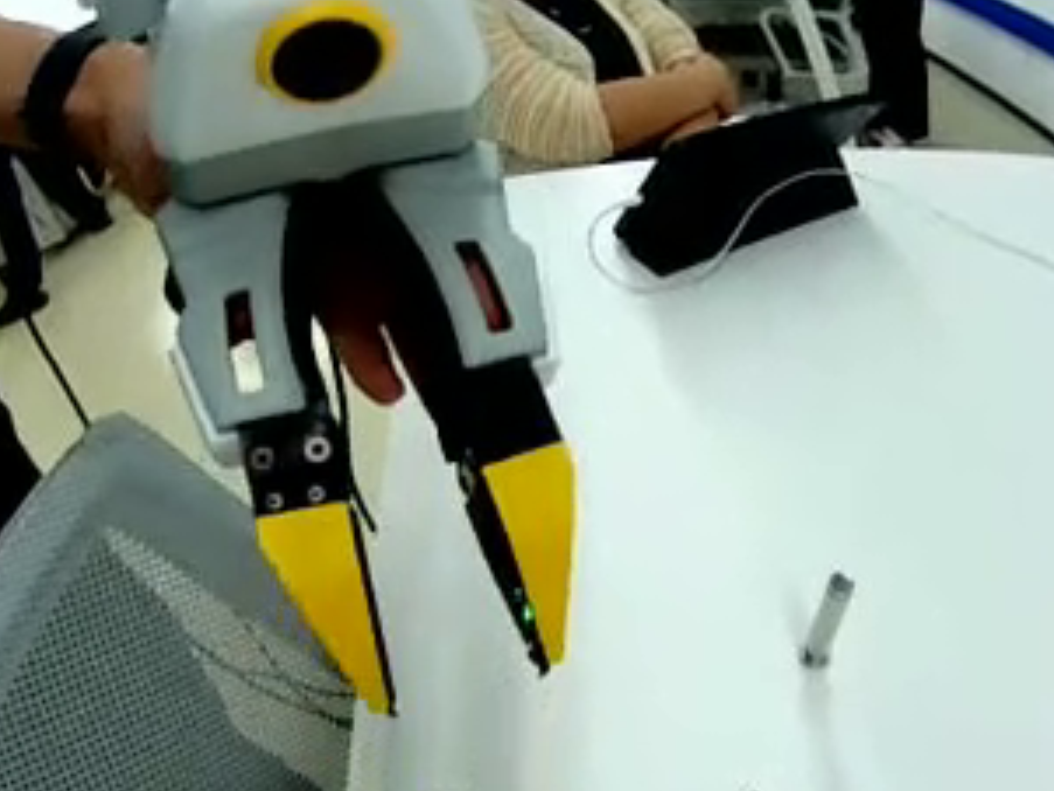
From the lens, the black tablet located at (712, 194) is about 19.1 inches away.
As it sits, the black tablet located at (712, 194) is 3.8 inches tall.
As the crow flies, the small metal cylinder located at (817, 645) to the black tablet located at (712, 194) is 13.9 inches.
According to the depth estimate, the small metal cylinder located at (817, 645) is 11.4 inches from the camera.
